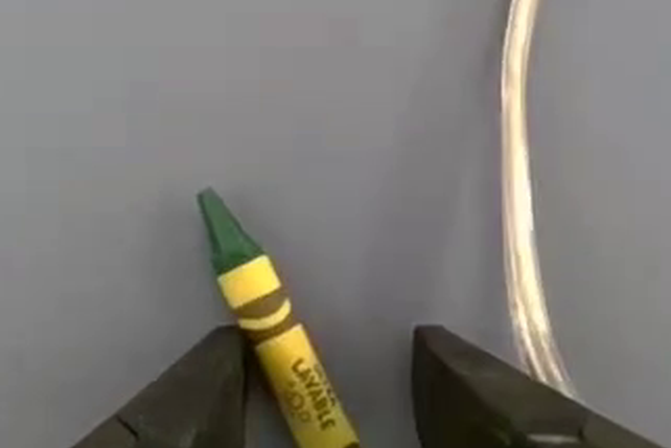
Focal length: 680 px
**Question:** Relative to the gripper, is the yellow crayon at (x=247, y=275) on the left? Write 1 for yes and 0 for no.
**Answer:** 1

